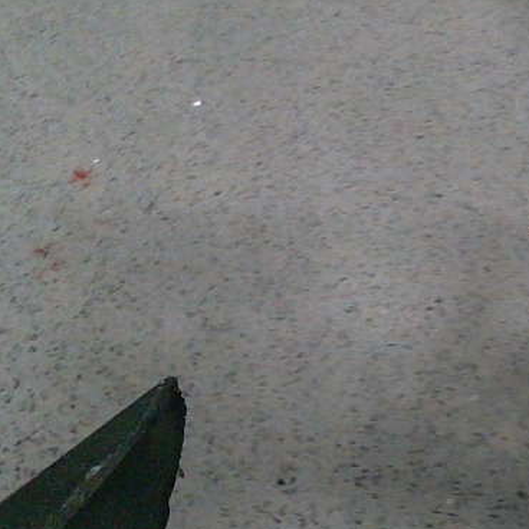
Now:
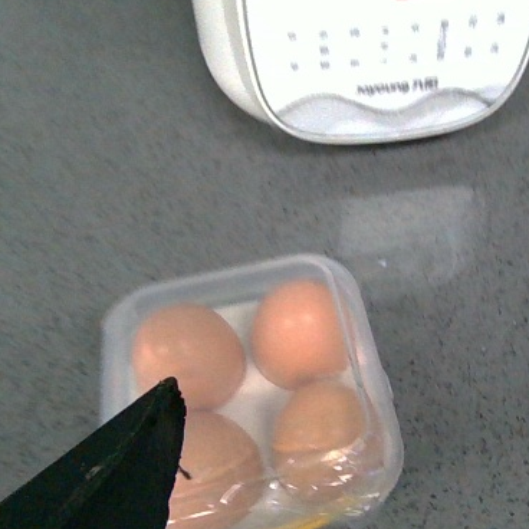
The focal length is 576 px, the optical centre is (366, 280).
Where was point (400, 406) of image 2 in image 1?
out of view
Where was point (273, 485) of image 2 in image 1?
out of view
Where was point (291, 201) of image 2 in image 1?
out of view
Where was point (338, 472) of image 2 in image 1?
out of view
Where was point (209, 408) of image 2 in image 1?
out of view
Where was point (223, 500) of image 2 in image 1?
out of view
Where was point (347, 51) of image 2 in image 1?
out of view
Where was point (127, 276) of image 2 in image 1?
[520, 267]
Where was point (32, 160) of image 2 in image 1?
[395, 99]
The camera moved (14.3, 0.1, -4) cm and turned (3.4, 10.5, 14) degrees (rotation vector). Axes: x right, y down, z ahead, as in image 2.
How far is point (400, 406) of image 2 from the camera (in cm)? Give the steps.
Same point in image 1: out of view, so can't triangulate
Estimated depth ~ 25.8 cm
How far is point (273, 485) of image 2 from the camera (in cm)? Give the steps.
Same point in image 1: out of view, so can't triangulate
Estimated depth ~ 19.9 cm
